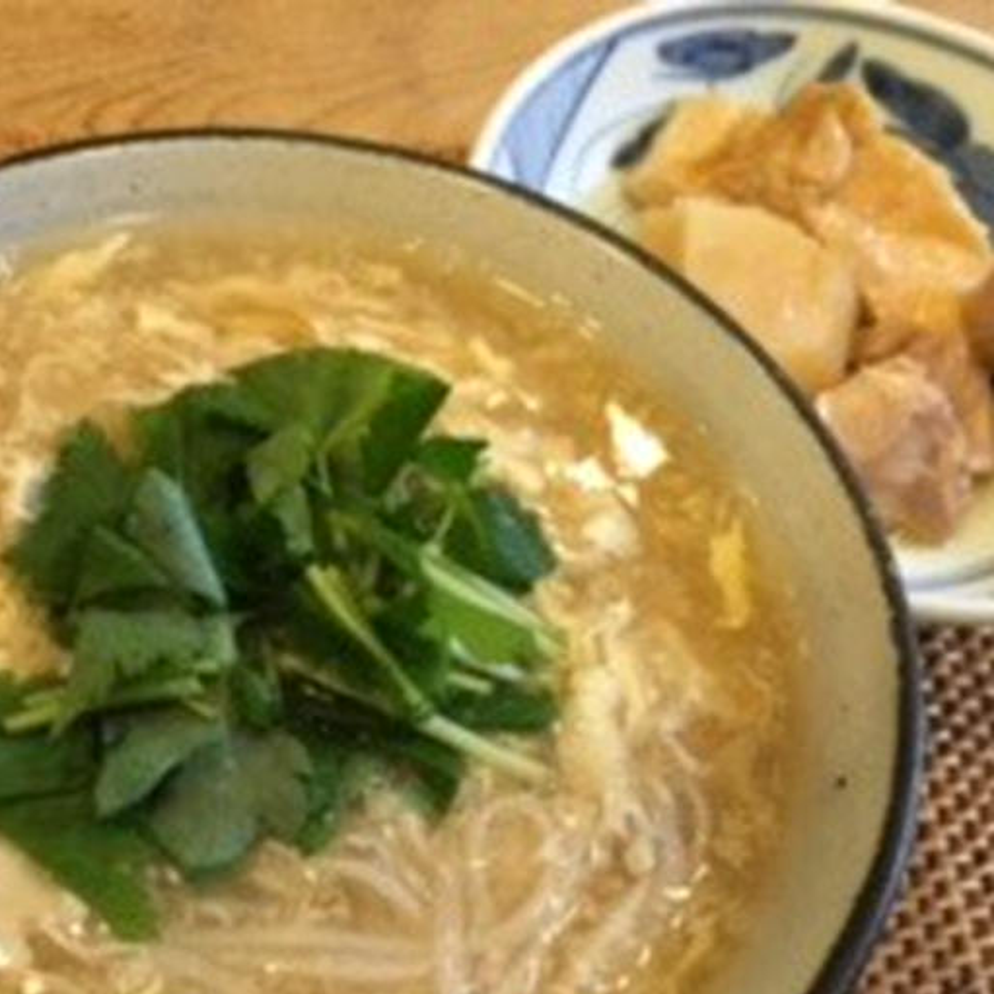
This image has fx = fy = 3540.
Prompt: Is the spot at (8,55) or is the herb stem located at (481,747) the farther one from the camera?
Response: The spot at (8,55)

Prompt: Is the spot at (891,146) nearer the camera than the mitsuba herb garnish located at (253,629), or is it the reverse?
Response: The mitsuba herb garnish located at (253,629)

Prompt: What distance is there between the herb stem located at (481,747) and the mitsuba herb garnish located at (253,629)?
Response: 0.035 meters

Prompt: the spot at (329,226) further than 0.81 meters from cam
Reply YES or NO.
Response: NO

Prompt: Can you tell how far the spot at (43,323) is from the camera?
Response: 0.551 meters

